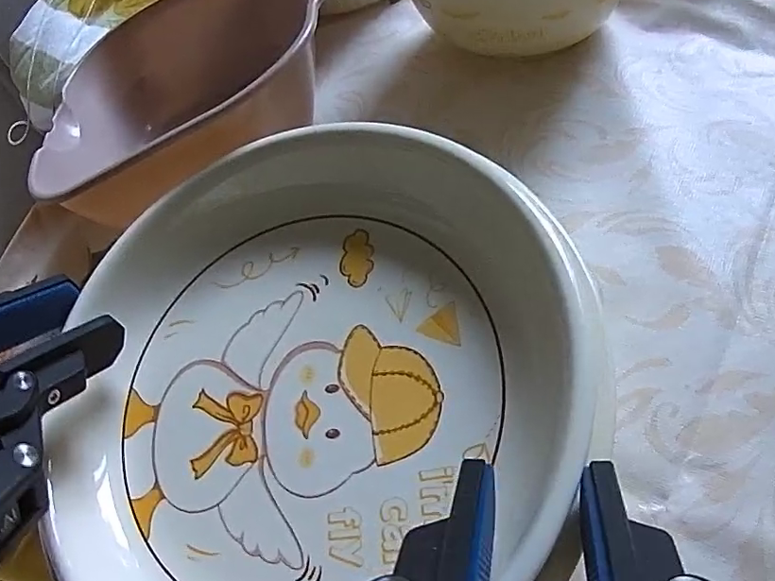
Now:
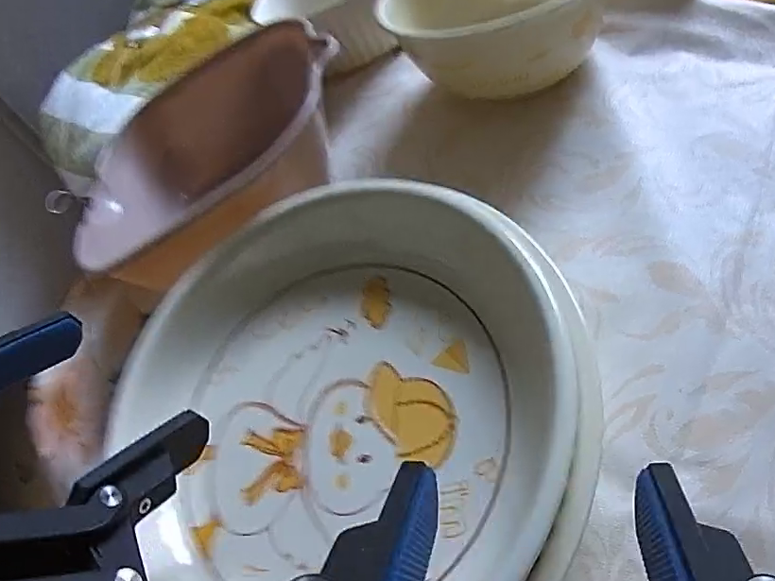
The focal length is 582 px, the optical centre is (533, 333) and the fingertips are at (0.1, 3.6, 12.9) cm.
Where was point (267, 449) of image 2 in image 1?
[221, 415]
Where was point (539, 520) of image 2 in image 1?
[546, 523]
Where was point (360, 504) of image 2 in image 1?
[327, 485]
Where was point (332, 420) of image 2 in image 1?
[297, 388]
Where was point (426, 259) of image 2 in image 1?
[418, 214]
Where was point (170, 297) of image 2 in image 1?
[126, 235]
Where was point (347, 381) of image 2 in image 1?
[317, 344]
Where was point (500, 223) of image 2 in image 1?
[511, 184]
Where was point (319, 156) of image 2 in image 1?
[306, 95]
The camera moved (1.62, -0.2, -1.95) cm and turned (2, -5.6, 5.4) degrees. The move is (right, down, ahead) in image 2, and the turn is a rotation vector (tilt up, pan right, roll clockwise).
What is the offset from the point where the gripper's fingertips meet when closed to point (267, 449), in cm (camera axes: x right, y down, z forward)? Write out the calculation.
Match in image 1: (221, 415)
Lens distortion: too large to triangulate
Depth ≈ 18.5 cm
Right of the camera ≈ -9.2 cm
Down from the camera ≈ 4.0 cm
Offset = (right, down, depth) - fingertips = (-9.2, 4.0, 18.5) - (0.1, 3.6, 12.9) = (-9.3, 0.4, 5.6) cm
Would the fingertips close on that exact spot? no
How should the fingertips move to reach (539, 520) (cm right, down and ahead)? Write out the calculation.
Match in image 1: (546, 523)
Lens distortion: small
Without the rotation = (546, 523) rotated by (-2, 5.6, -5.4) degrees = (623, 543)
Disparity in x = 623 - 539 = 84 px
Pixels from centre = 623 - 533 = 90 px
Depth = (focal length * move right - pixels from centre * move ahead) / disparity = (582 * 1.62 - 90 * (-1.95)) / 84 = (942.84 - (-175.5)) / 84 = 1118.34 / 84 = 13.3 cm
Right of the camera = (x - centre x) * depth / focal length = (539 - 533) * 13.3 / 582 = 0.1 cm
Down from the camera = (y - centre y) * depth / focal length = (520 - 333) * 13.3 / 582 = 4.3 cm
Offset = (right, down, depth) - fingertips = (0.1, 4.3, 13.3) - (0.1, 3.6, 12.9) = (0.0, 0.7, 0.4) cm
Would the fingertips close on that exact spot? yes
